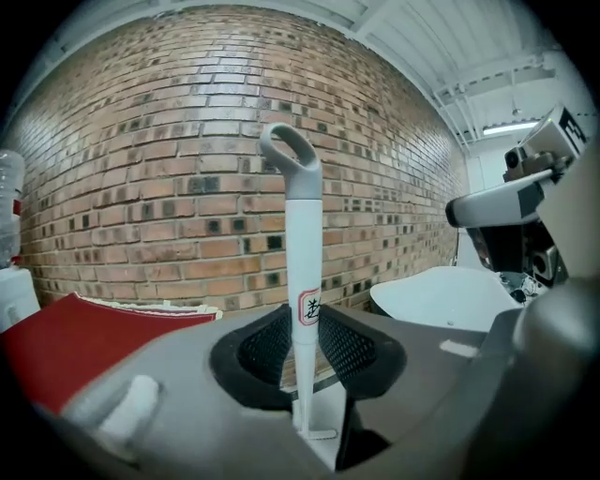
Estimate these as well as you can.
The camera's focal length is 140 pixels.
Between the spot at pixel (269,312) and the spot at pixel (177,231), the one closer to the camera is the spot at pixel (269,312).
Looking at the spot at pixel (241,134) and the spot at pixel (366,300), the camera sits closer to the spot at pixel (241,134).
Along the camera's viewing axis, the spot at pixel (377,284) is 25.6 inches out.
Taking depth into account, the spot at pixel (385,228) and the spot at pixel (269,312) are 28.0 inches apart.
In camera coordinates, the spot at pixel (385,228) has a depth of 25.3 inches.
